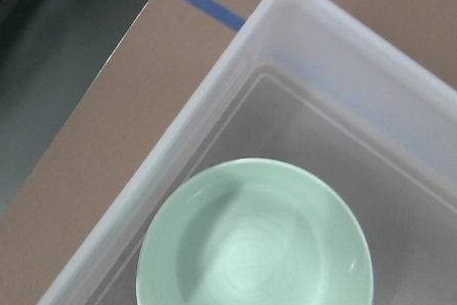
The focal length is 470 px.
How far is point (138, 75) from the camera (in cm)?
31.8
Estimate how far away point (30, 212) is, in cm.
29.6
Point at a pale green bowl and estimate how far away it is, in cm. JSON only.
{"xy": [253, 254], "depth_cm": 29.5}
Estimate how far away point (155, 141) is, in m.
0.31
